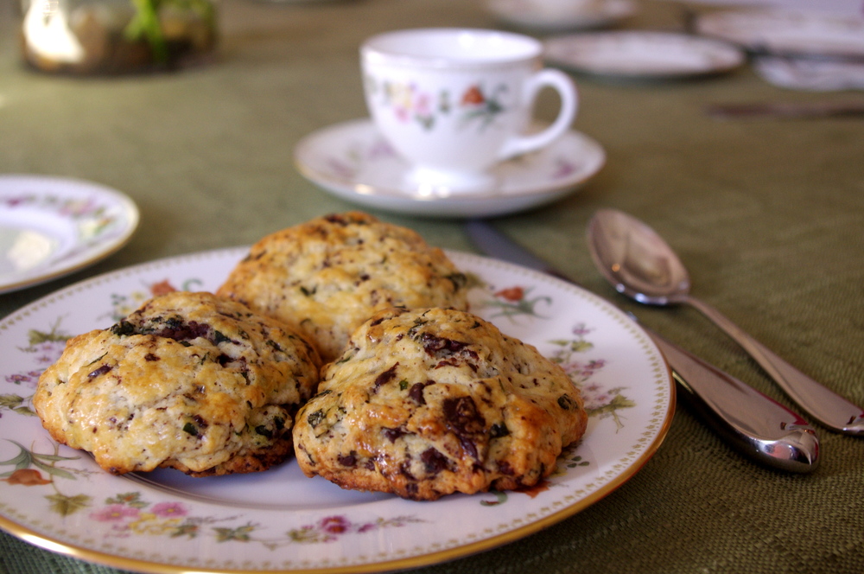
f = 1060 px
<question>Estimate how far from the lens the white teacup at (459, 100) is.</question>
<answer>Close to 18.5 in.</answer>
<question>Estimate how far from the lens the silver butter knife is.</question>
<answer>Close to 13.3 in.</answer>
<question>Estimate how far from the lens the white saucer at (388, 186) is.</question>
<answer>Close to 19.0 in.</answer>
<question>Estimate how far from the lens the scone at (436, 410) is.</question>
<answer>Close to 11.6 in.</answer>
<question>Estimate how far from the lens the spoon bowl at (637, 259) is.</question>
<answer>Close to 16.7 in.</answer>
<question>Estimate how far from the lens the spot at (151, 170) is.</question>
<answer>Close to 20.6 in.</answer>
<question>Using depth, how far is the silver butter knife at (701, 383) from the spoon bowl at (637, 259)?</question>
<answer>About 3.8 in.</answer>
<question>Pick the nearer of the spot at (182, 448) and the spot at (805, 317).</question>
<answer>The spot at (182, 448).</answer>
